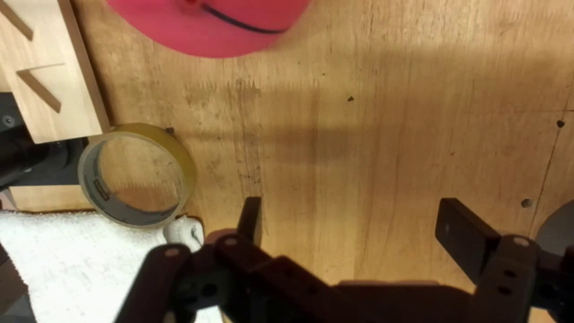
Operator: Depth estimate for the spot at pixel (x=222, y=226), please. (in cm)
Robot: approx. 29.3 centimeters
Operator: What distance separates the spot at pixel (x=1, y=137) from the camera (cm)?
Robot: approx. 22.8 centimeters
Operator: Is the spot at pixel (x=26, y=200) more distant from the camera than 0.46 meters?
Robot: nope
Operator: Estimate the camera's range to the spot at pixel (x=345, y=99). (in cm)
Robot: approx. 24.8 centimeters
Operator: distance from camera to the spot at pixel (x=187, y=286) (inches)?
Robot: approx. 4.2 inches
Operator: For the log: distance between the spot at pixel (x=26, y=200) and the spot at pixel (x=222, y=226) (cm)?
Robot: approx. 17.0 centimeters
